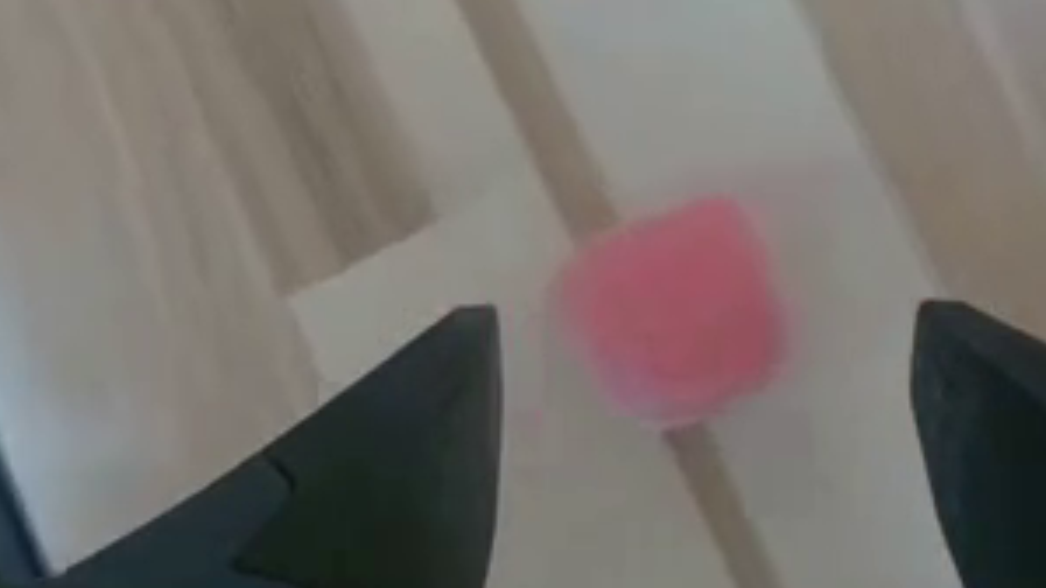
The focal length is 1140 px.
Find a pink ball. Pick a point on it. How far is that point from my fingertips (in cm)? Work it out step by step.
Where the fingertips would meet: at (713, 344), depth ≈ 10.9 cm
Pink ball: at (673, 306), depth ≈ 14.7 cm
Forward = object depth − fingertip depth = 14.7 − 10.9 = 3.8 cm
Right of the fingertips ≈ -0.2 cm
Down from the fingertips ≈ 0.1 cm
Distance = √(forward² + right² + down²) = √(3.8² + (-0.2)² + 0.1²) = 3.8 cm
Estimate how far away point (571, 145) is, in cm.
17.0
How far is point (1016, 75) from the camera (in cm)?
15.7
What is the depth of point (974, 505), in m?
0.09
